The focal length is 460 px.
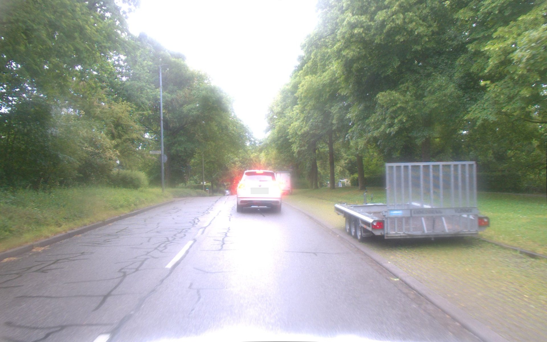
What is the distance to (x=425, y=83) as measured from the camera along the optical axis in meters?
19.8

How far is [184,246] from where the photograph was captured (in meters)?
9.49

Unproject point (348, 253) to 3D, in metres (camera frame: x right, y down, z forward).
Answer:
(1.34, 1.55, 8.81)

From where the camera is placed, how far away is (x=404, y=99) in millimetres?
19201

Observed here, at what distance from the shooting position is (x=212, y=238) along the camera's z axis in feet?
35.7

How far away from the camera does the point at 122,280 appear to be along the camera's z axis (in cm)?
672

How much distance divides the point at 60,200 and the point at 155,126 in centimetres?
3938

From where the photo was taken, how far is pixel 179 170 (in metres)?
52.4

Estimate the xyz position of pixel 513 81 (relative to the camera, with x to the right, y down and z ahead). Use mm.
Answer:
(7936, -2795, 15502)

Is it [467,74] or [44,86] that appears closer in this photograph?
[44,86]

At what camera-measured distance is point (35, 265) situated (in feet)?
27.5

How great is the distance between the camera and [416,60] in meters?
20.1

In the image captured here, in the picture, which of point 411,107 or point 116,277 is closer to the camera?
point 116,277

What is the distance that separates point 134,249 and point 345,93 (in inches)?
587

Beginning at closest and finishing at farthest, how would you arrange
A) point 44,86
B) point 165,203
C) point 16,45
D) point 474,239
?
point 474,239
point 16,45
point 44,86
point 165,203

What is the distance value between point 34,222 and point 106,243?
241cm

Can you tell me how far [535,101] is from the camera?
51.0ft

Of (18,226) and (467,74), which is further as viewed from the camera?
(467,74)

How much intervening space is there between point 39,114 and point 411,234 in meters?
13.2

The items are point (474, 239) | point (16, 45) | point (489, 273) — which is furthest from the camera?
point (16, 45)

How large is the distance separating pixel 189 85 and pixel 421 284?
4271 cm

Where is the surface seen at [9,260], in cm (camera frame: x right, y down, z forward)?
(-517, 170, 887)

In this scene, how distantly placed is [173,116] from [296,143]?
2080cm
